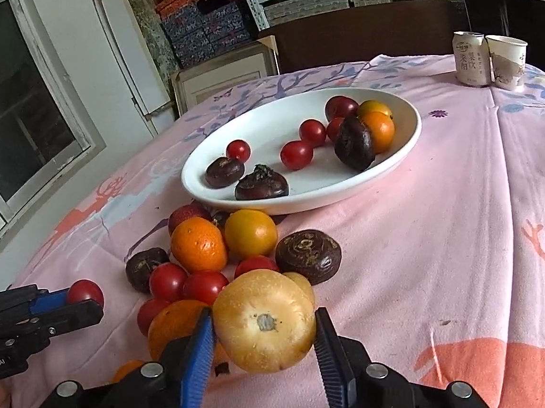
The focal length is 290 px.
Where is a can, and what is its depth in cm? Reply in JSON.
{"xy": [471, 45], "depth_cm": 28.9}
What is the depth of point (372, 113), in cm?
24.5
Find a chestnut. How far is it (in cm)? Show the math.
Location: (264, 182)
Edges: (237, 183), (286, 179)
Size in the image = sqrt((286 - 237)^2 + (183 - 179)^2) = 49 px
Actual size: about 4.0 cm
Distance = focal length * actual size / size in the image = 290 * 4.0 / 49 = 23.7 cm
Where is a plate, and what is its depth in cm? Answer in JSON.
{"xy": [267, 127], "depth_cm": 37.6}
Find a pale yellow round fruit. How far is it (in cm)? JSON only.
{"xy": [264, 324], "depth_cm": 10.6}
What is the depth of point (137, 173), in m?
0.463
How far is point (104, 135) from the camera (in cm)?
124.0
